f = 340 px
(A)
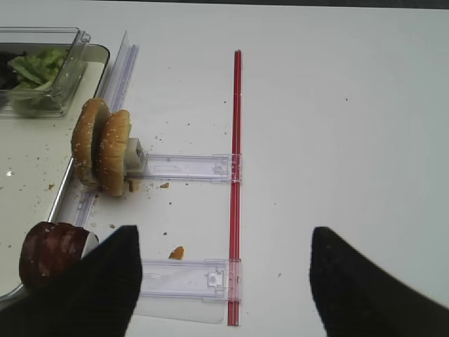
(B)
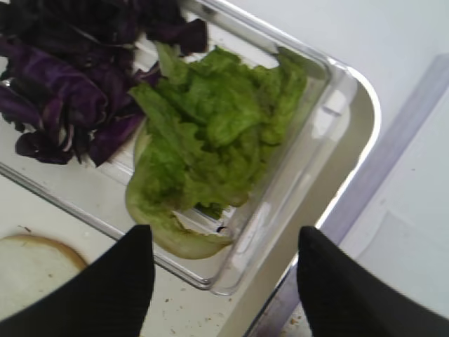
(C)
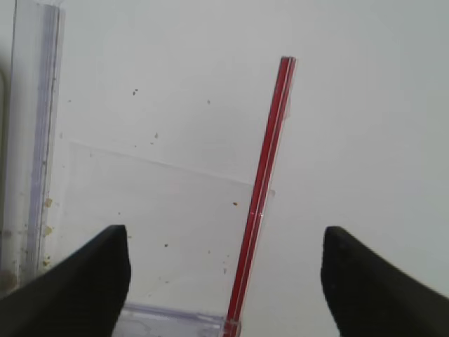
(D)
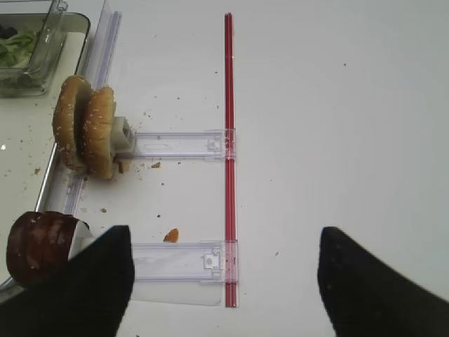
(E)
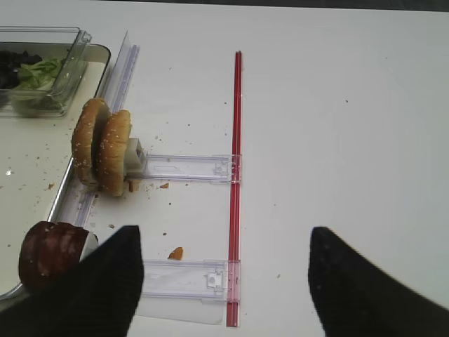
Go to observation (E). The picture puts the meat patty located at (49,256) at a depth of twenty-eight centimetres.
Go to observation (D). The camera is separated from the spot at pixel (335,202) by thirty-six centimetres.
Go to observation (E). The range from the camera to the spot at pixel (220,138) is forty-four centimetres.
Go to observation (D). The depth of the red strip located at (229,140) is forty centimetres.
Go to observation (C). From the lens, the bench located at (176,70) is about twenty-four centimetres away.
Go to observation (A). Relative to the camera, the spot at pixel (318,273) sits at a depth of eleven centimetres.
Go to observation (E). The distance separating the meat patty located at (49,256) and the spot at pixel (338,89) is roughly forty-two centimetres.
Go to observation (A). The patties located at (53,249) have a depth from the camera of twenty-eight centimetres.
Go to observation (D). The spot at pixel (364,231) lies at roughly thirty-four centimetres from the camera.
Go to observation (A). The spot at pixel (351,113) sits forty-seven centimetres from the camera.
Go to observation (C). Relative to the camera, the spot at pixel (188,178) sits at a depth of twenty-six centimetres.
